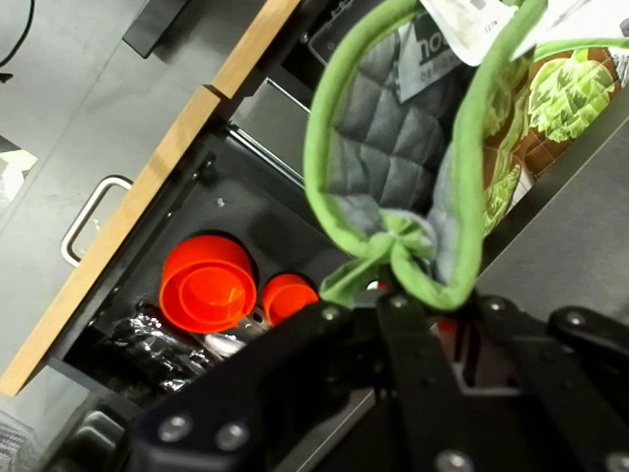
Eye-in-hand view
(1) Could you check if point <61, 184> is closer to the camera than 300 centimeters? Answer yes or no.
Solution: yes
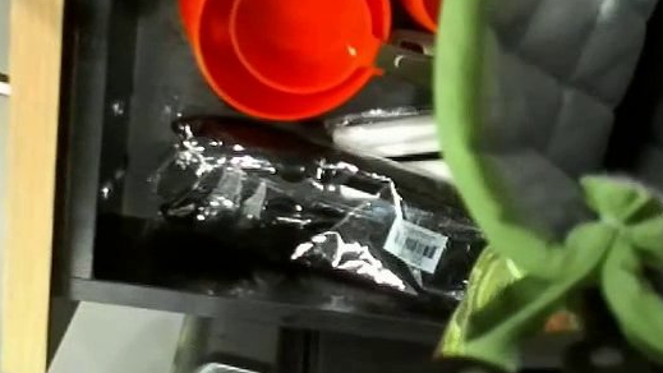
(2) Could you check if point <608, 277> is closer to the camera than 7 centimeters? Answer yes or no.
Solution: no
